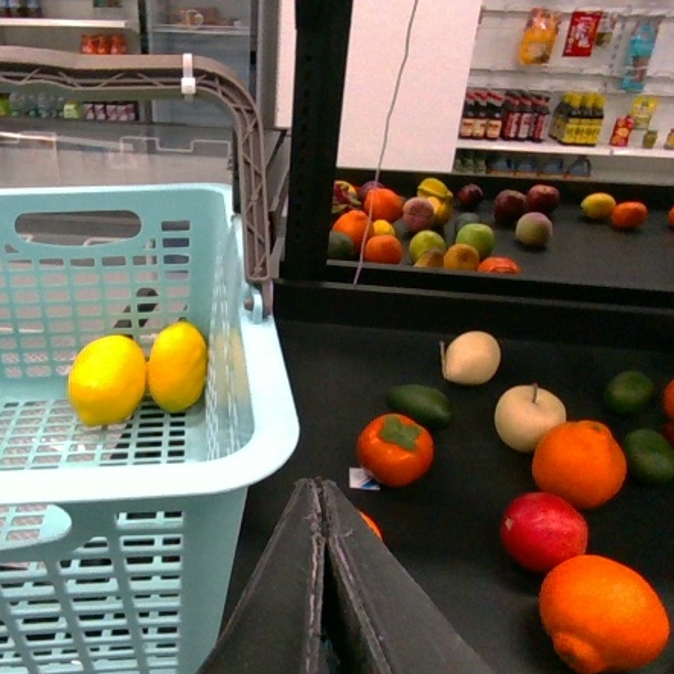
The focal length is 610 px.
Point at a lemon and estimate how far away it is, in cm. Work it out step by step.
Position in the image: (109, 374)
Opposite edges: (107, 336), (107, 424)
Span in the image = 424 − 336 = 88 px
Real span ≈ 7.7 cm
Depth = focal length × real span / span in the image = 610 × 7.7 / 88 = 53.4 cm
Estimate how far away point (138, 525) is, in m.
0.243
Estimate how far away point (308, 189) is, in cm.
97.4
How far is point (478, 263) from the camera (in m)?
1.227
